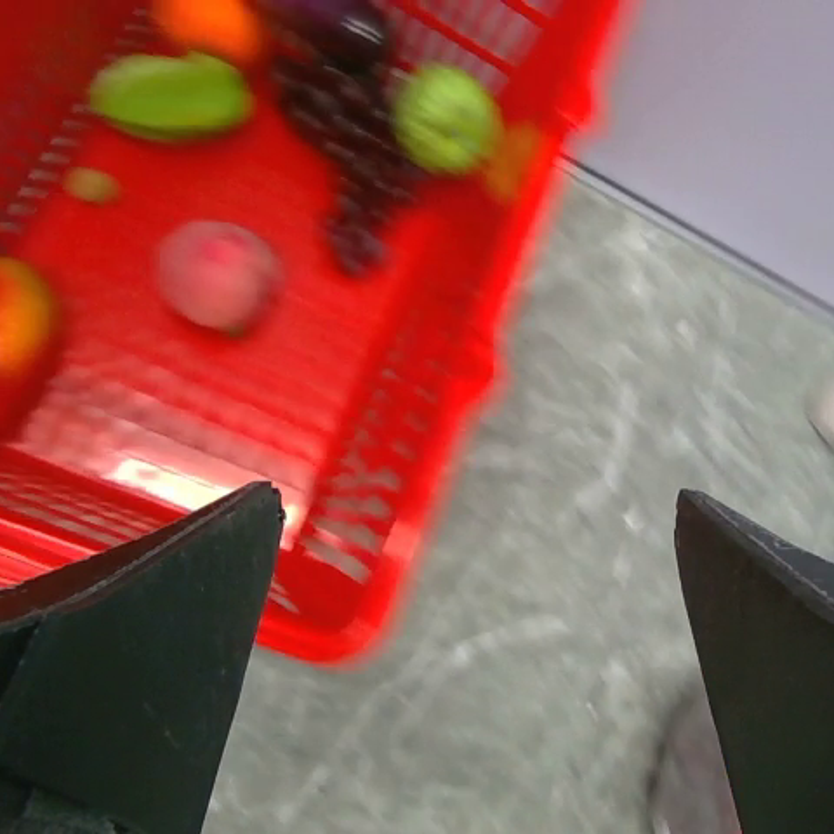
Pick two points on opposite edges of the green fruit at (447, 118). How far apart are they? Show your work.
True size ≈ 7.1 cm
Edges: (410, 156), (480, 85)
Size in the image = √((480 - 410)² + (156 - 85)²) = 100 px
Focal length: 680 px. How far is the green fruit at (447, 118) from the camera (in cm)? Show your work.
Depth = focal length · true size / size in the image = 680 · 7.1 / 100 = 48.3 cm
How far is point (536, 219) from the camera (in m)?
0.356
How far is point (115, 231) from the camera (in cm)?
48.6
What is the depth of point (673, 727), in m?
0.579
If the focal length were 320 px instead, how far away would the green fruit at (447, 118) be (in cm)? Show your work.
Depth = focal length · true size / size in the image = 320 · 7.1 / 100 = 22.7 cm
